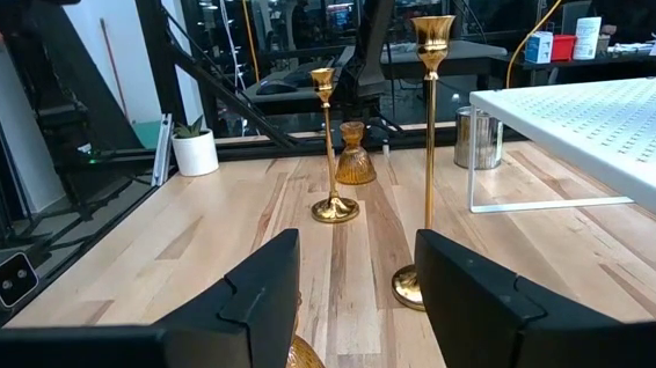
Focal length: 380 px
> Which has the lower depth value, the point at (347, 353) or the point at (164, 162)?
point at (347, 353)
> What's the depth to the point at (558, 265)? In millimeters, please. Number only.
381
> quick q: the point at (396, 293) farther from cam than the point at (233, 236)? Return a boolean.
False
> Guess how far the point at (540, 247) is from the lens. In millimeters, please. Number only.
413
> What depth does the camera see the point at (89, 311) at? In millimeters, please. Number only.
379
